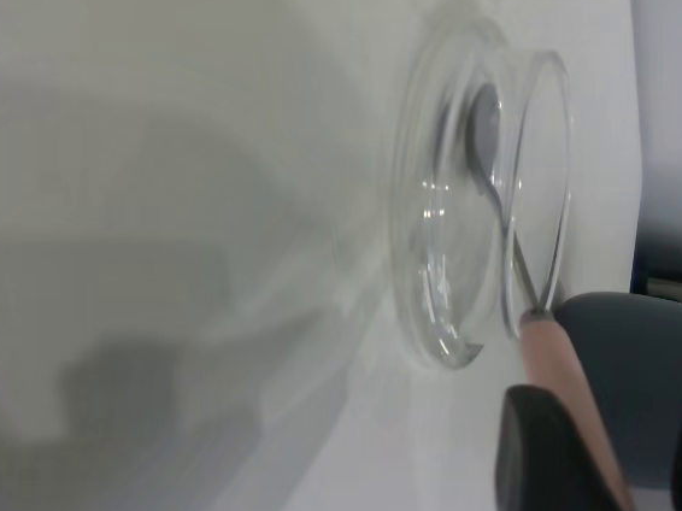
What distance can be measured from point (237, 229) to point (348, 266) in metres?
0.04

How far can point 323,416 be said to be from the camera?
0.14 m

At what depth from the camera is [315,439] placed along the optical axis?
0.464ft

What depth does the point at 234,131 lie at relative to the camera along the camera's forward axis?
108mm

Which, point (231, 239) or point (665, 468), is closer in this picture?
point (231, 239)

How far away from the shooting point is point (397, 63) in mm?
158

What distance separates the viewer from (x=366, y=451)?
0.17m

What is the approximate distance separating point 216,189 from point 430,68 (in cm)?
8.8

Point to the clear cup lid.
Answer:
(427, 216)

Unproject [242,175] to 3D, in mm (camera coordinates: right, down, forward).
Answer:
(-15, -12, 111)

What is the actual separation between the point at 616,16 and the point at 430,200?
390mm

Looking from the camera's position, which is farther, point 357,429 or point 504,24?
point 504,24

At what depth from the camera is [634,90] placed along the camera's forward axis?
672mm

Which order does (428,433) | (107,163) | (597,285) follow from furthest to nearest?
(597,285) > (428,433) > (107,163)

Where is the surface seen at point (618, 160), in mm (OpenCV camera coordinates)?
(229, -78, 617)

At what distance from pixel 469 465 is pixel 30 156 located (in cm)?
20.5

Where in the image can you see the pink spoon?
(553, 360)

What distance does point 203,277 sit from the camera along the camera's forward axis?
107 millimetres

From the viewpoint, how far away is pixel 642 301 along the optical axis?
35.8 cm
